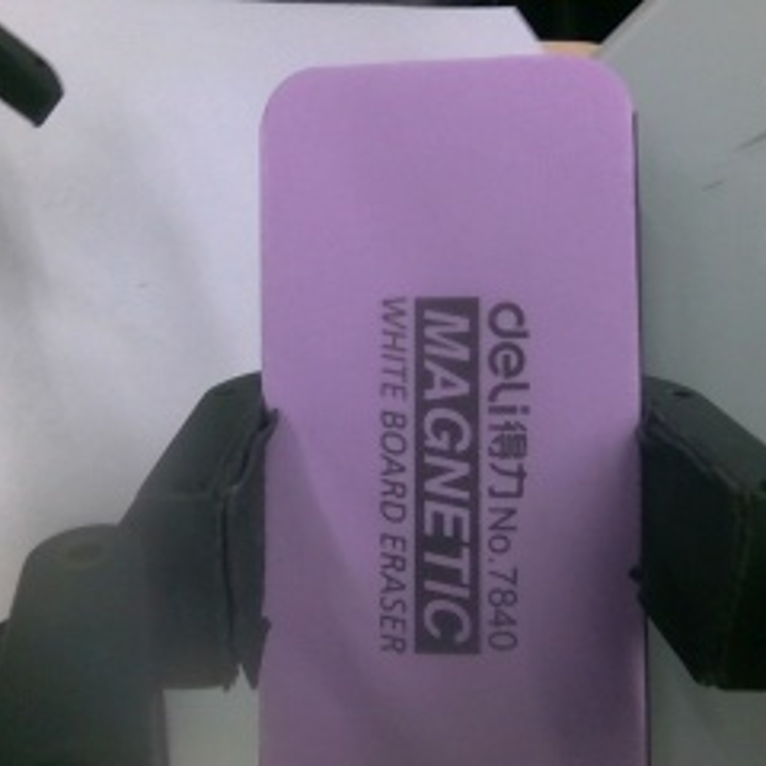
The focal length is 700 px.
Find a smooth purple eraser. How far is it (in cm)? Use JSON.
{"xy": [454, 655], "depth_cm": 8.6}
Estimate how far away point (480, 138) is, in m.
0.09
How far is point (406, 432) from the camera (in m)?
0.09
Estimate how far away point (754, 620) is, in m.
0.07
